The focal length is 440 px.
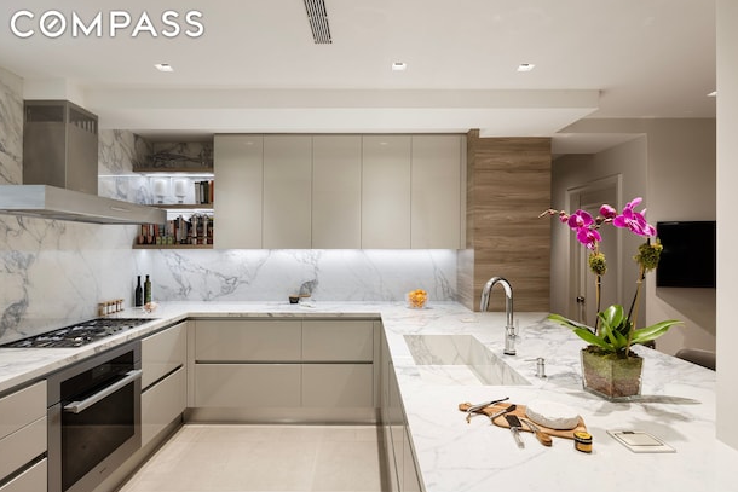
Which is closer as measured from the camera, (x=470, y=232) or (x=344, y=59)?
(x=344, y=59)

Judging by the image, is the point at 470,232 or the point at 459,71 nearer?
the point at 459,71

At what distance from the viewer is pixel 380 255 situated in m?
4.21

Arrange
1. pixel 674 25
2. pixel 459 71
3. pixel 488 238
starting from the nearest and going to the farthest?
pixel 674 25, pixel 459 71, pixel 488 238

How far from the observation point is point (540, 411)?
124cm

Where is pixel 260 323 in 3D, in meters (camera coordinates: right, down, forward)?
(-0.87, 0.62, 3.51)

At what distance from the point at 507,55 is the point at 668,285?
2418 mm

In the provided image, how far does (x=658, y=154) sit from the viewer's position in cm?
351

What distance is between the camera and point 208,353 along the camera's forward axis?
11.5ft

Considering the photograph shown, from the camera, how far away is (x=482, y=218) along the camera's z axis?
3.62 meters

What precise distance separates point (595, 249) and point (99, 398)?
2479 mm

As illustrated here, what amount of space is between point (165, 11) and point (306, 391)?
271cm

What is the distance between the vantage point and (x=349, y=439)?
3.25m

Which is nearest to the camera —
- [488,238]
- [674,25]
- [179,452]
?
[674,25]

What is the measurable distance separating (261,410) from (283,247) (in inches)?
53.6

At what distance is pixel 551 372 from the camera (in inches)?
70.0

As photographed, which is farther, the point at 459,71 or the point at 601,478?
the point at 459,71

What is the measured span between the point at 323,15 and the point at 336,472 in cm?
260

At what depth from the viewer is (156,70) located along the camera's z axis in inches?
103

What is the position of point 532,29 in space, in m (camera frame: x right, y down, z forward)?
(0.79, -1.04, 2.09)

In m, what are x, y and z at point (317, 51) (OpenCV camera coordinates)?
(-0.27, -1.04, 2.34)

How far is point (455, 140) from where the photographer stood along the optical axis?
150 inches

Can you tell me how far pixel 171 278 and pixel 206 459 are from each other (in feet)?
6.08
